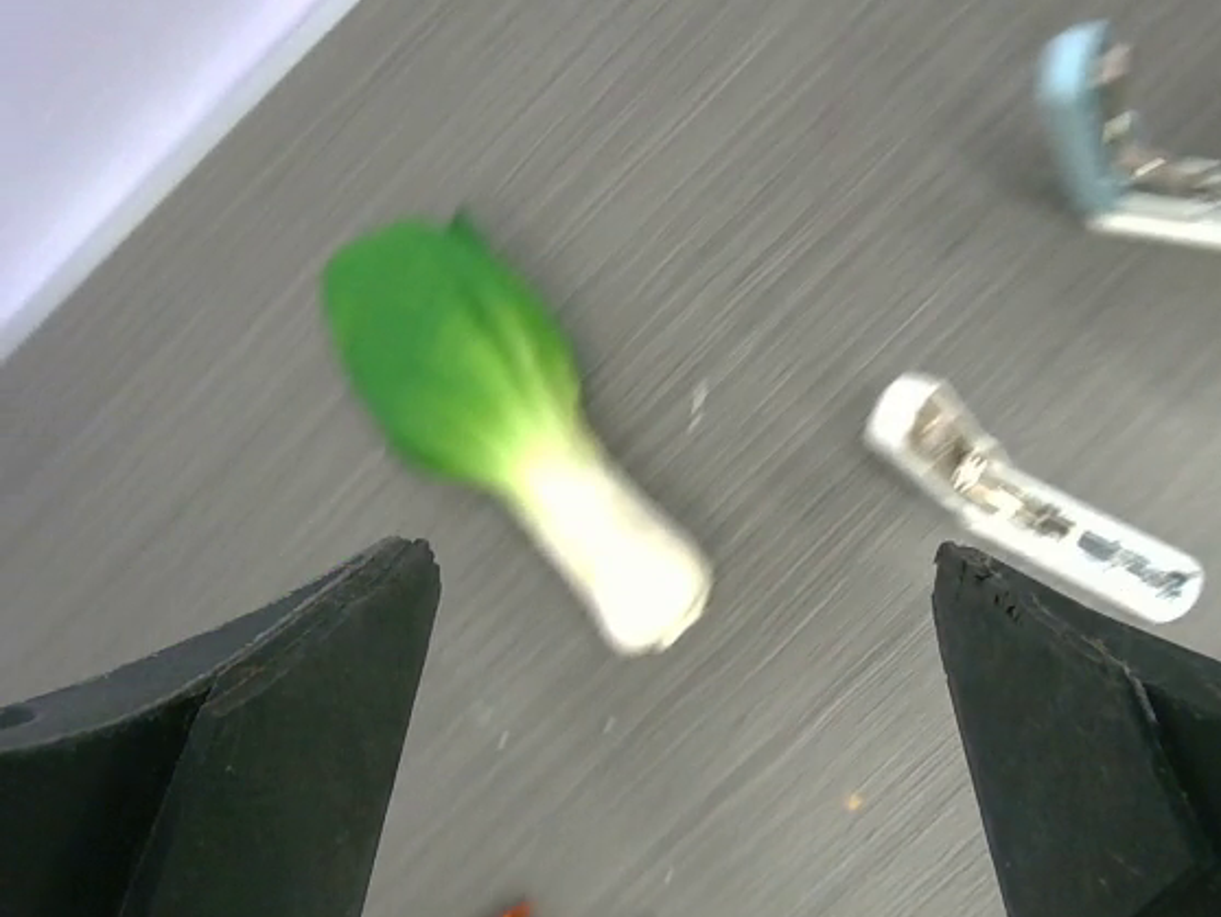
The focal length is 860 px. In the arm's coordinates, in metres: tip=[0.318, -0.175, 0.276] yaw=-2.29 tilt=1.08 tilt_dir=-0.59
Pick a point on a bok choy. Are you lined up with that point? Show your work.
Bok choy: at (460, 362)
Where the gripper would land if lowered vertically: (821, 598)
Offset right in the image ≈ -0.150 m
Offset up in the image ≈ 0.104 m
Image right, in the arm's axes = (cos(yaw), sin(yaw)) = (cos(-2.29), sin(-2.29)) = (-0.659, -0.752)
Image up, in the arm's axes = (-sin(yaw), cos(yaw)) = (0.752, -0.659)
Move = offset right * image right + offset up * image up = -0.150 * (-0.659, -0.752) + 0.104 * (0.752, -0.659) = (0.177, 0.044) m
New position = tip + move = (0.318, -0.175) + (0.177, 0.044) = (0.495, -0.131) m
Distance to move = sqrt(0.177^2 + 0.044^2) = 0.182 m
Lined up (within 0.02 m)? 0.182 >= 0.02, so no
